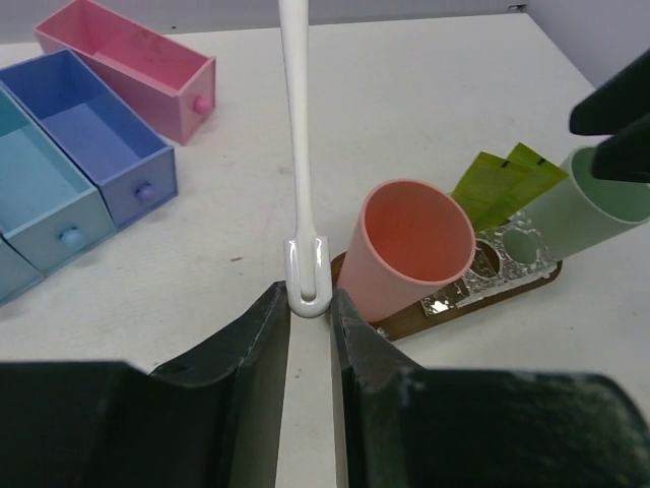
**Would you say the point at column 379, row 199 is behind the point at column 47, row 202, depth-wise, from the camera's view? (yes/no)**
no

**Depth reading at the point at column 186, row 182? Answer in mm. Roughly is fine. Tell me briefly.**
Approximately 439 millimetres.

**I'd like the distance from the camera to the point at column 247, row 302. Answer in mm. Roughly is fine. Tell me briefly.**
About 392 millimetres from the camera.

**Distance of the point at column 425, row 205 relative to the point at column 186, row 182? Answer in mm. Roughly is fine. Tell me briefly.**
About 264 millimetres apart.

**Work out how far the point at column 425, row 205 is from the camera's viewpoint. Answer in mm. Roughly is fine. Tell me briefly.**
Its depth is about 319 millimetres.

**Looking at this photo, what's the depth of the point at column 411, row 88? Answer in mm. Roughly is fine. Tell me briefly.**
599 millimetres or so.

**What's the depth to the point at column 460, row 103? Answer in mm. Roughly is fine. Tell me briefly.**
It's roughly 609 millimetres from the lens.

